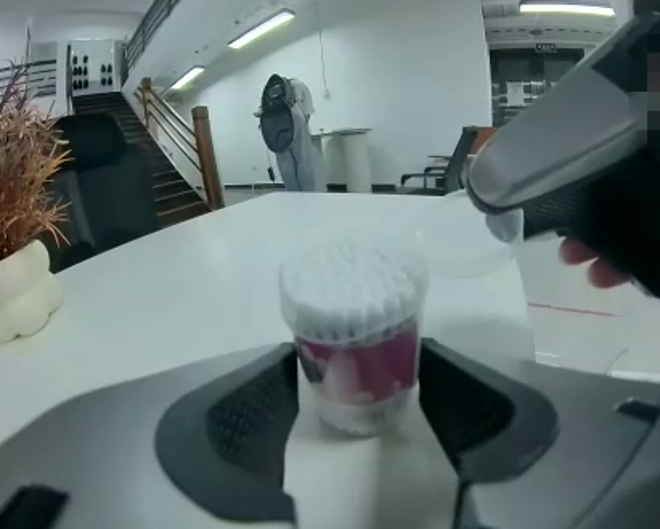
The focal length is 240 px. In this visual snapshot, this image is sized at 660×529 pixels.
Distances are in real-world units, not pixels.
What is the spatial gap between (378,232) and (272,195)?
0.449 m

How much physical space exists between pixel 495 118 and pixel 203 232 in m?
5.224

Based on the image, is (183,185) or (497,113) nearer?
(183,185)

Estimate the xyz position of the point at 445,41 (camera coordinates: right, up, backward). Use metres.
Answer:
(1.107, 2.183, -1.603)

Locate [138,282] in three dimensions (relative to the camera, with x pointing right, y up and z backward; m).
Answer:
(-0.244, -0.030, -0.276)

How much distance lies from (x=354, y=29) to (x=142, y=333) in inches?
130.23

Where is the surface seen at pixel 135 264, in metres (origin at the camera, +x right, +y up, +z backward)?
(-0.297, -0.009, -0.327)

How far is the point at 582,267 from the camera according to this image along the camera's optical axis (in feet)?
3.908

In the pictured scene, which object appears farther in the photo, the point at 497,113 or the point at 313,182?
the point at 497,113

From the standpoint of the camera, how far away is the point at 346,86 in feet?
7.910

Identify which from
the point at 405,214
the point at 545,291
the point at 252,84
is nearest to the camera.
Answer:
the point at 405,214

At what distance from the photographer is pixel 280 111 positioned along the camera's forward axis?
5.955 feet

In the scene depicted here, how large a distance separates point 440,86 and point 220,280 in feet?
8.852

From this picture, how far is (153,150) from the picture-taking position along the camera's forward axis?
2.857 meters

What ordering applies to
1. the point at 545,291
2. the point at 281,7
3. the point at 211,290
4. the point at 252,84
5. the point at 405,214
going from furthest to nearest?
the point at 252,84 > the point at 281,7 > the point at 545,291 > the point at 405,214 > the point at 211,290

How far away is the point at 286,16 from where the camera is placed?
1851 millimetres

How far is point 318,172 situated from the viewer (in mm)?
2747

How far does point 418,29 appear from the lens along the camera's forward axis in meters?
1.675

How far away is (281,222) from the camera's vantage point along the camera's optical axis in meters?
0.435

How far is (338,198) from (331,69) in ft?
9.468

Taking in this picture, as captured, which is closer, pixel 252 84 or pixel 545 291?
pixel 545 291

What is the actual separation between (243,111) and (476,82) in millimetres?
3491

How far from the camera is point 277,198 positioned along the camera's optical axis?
2.086 feet
